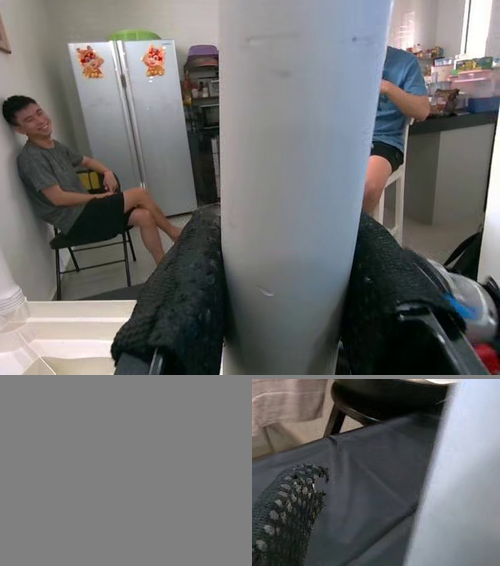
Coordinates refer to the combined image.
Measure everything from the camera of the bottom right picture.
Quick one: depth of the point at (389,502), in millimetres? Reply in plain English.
Depth: 350 mm.
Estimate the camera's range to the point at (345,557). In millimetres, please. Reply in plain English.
It's roughly 277 mm from the lens.
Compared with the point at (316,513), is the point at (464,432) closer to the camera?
yes
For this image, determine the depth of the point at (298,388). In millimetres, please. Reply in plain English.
Roughly 736 mm from the viewpoint.
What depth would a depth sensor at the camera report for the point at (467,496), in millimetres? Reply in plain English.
Roughly 67 mm from the viewpoint.
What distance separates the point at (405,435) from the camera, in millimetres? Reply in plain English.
The camera is 475 mm from the point at (405,435).
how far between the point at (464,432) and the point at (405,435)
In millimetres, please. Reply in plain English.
Looks like 415 mm.
